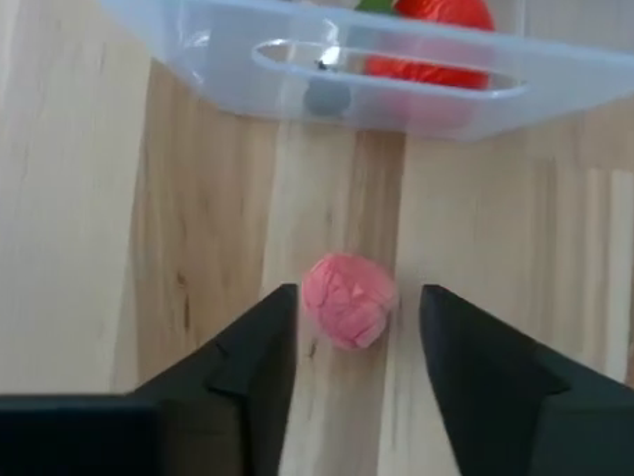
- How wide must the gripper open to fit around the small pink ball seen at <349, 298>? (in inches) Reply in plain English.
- The true width of the small pink ball seen at <349, 298> is 1.1 in.
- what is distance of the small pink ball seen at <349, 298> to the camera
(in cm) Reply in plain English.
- The small pink ball seen at <349, 298> appears at a camera distance of 12.9 cm.
